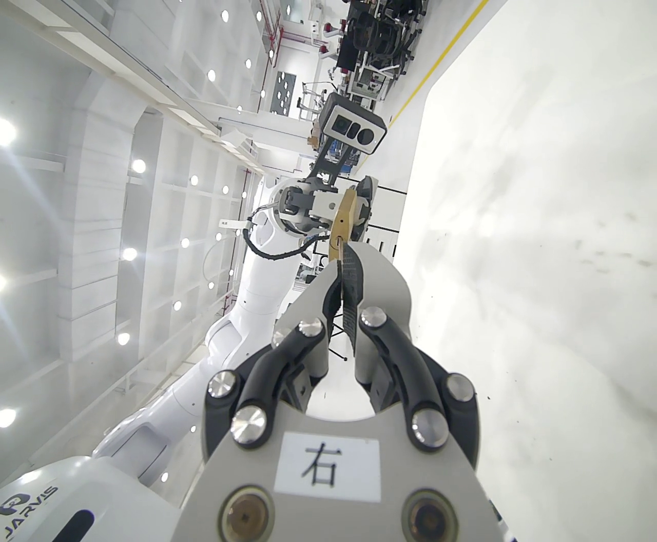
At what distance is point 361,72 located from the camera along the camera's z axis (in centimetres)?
389.0

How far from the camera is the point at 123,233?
3.343 metres

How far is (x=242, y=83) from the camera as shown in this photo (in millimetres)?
5134

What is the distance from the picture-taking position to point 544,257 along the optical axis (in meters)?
0.208

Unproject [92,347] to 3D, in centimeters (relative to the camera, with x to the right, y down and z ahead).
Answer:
(-333.3, 115.0, 307.9)

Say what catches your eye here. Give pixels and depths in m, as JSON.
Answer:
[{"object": "lock", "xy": [342, 216], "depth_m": 0.158}]

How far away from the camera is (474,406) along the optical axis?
0.065 meters

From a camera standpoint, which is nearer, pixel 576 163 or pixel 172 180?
pixel 576 163

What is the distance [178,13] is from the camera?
3071mm

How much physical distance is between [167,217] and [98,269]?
4.425 ft

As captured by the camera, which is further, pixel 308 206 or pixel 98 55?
pixel 98 55

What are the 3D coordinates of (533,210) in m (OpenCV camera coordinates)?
(0.185, -0.050, 0.227)

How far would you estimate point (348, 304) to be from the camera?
0.112 metres

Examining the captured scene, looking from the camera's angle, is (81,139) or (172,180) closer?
(81,139)

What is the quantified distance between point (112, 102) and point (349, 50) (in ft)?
11.086

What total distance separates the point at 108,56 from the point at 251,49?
12.458ft

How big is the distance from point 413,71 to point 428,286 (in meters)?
3.937

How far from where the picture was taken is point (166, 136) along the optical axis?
142.56 inches
